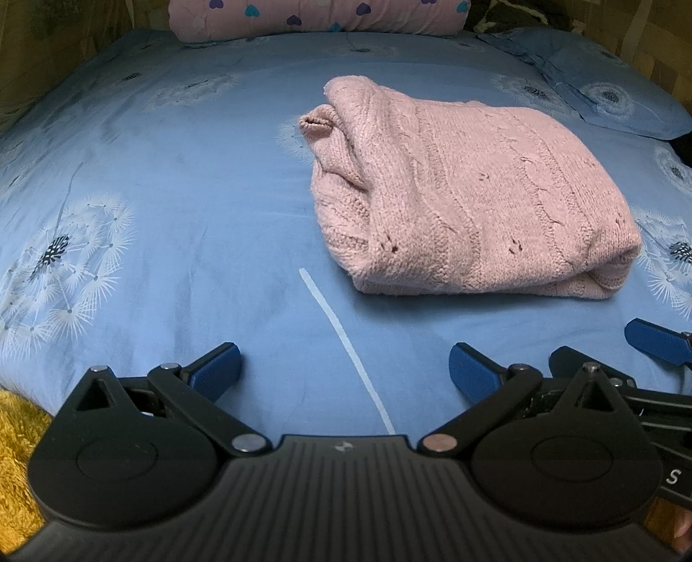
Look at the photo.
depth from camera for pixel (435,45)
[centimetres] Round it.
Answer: 67 centimetres
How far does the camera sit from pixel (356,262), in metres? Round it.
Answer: 0.14 metres
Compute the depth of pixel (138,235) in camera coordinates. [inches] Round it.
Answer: 8 inches
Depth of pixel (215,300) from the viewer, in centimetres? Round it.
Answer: 17 centimetres
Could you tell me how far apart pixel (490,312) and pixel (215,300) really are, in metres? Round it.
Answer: 0.15 metres
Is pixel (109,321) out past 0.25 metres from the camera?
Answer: nope
